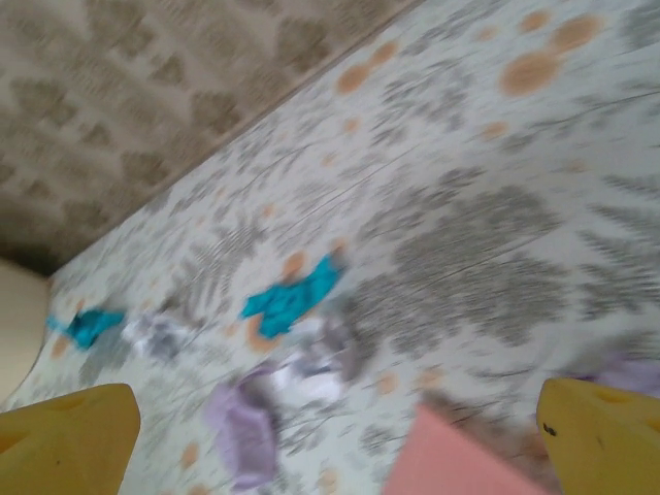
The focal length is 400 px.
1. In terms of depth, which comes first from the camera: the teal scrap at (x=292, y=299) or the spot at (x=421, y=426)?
spot at (x=421, y=426)
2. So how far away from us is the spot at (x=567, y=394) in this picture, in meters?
0.084
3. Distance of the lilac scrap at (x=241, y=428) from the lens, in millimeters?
276
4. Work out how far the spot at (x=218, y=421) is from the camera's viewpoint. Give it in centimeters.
29.5
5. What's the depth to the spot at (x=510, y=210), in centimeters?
26.0
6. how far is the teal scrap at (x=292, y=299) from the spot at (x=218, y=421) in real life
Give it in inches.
4.1
